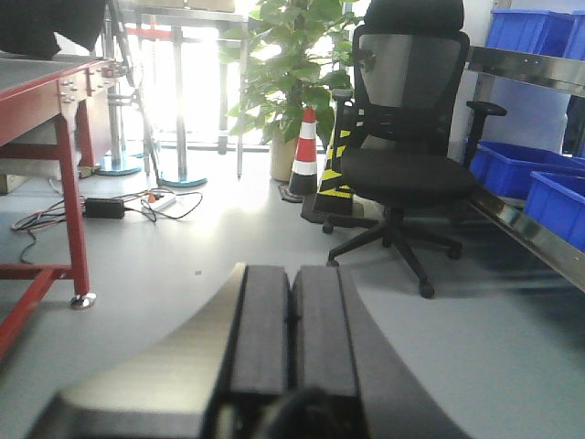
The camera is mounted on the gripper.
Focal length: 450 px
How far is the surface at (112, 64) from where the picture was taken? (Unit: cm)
It's 169.3 cm away.
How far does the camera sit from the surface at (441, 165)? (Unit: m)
Depth: 1.759 m.
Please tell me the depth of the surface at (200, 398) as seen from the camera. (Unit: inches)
Estimated at 2.6 in.
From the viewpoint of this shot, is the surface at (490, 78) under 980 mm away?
nope
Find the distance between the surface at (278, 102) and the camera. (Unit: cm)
Somewhere near 269.5 cm.
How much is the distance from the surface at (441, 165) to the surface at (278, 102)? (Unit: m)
Straight line: 1.221 m.
